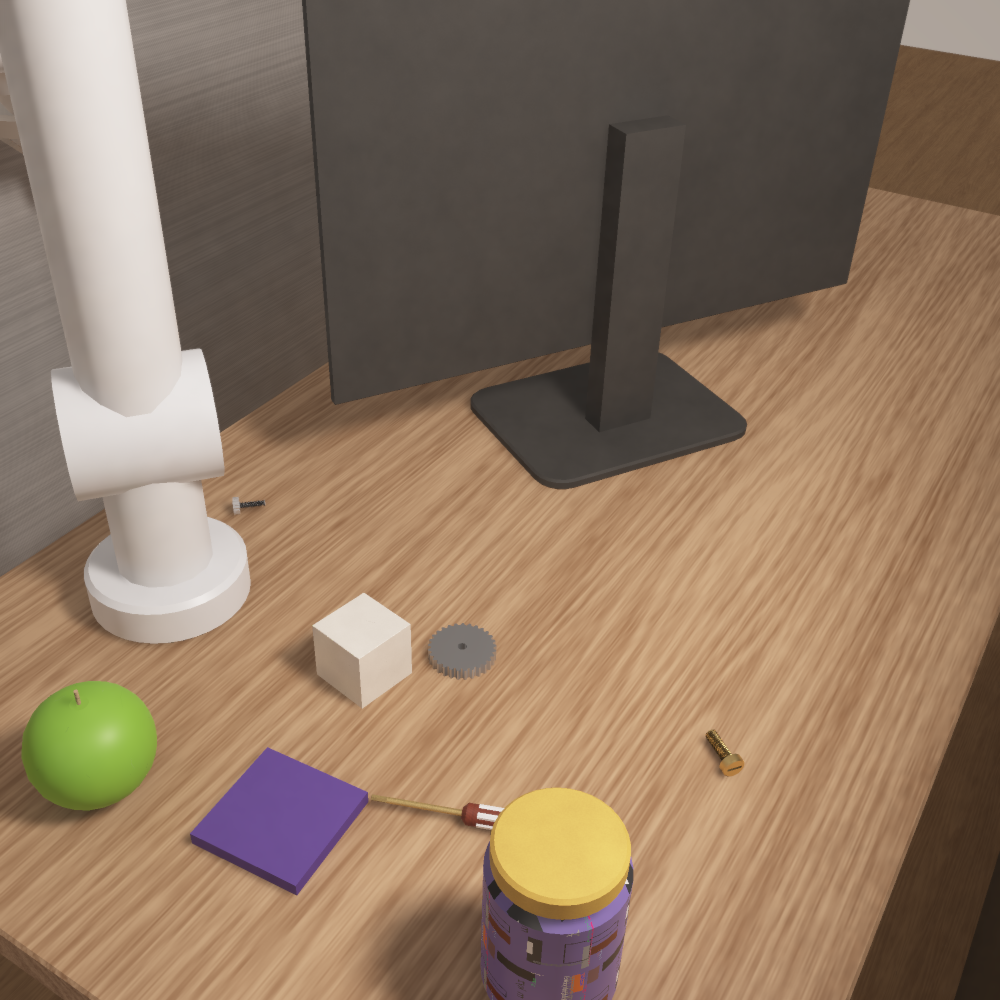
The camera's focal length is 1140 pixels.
Q1. whats closer to the camera the cube at column 362, row 649 or the surface at column 665, row 297
A1. cube at column 362, row 649

Q2. Find the distance between the gear at column 462, row 651 and the camera. Report lengths in cm. Leave out the unit.
A2. 79.7

Q3. From this vantage point, how far off is the jar at column 555, row 898? Report lengths in cm. Leave out the unit.
A3. 52.0

Q4. Which object has the greater depth, the surface at column 499, row 892 or the bolt at column 245, row 504?
A4. bolt at column 245, row 504

Q5. How far away from the viewer does the surface at column 695, row 664 sit? Report lengths in cm. Leave out the unit.
A5. 80.5

Q6. What's the distance to the surface at column 446, row 148 from the camera position? Report lengths in cm. Leave out the unit.
A6. 83.2

Q7. Find the distance between the surface at column 145, row 19 and the camera. Report lengths in cm. Leave out the unit.
A7. 114.0

